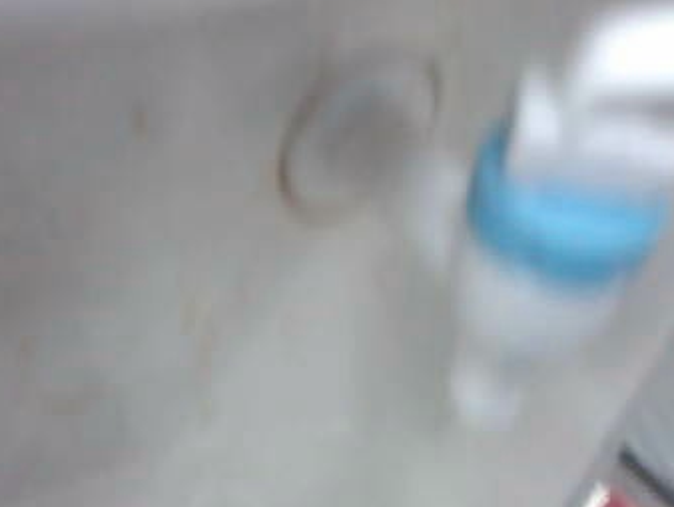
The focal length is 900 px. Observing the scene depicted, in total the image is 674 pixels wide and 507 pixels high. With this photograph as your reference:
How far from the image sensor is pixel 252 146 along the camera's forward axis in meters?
0.138

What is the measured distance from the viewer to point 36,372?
141 millimetres

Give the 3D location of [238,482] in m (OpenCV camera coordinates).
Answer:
(-0.022, 0.051, 0.203)

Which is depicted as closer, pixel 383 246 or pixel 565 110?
pixel 565 110

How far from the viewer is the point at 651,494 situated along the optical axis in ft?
1.742

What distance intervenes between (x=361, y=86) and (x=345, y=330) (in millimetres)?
63

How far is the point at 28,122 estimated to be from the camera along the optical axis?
11.2 centimetres

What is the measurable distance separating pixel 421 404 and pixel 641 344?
6.4cm

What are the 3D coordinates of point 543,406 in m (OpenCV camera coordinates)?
(0.050, 0.037, 0.222)

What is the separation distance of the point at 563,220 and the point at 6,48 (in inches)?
2.68

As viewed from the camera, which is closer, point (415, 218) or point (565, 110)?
point (565, 110)

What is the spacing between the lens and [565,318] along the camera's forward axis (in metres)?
0.117

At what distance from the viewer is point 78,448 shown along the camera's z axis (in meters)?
0.160

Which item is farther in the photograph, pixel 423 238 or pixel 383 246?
pixel 383 246

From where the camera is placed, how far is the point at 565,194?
10.9 cm

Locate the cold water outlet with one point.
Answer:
(563, 240)

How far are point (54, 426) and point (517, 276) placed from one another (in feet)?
0.273

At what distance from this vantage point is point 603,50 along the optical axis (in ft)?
0.316
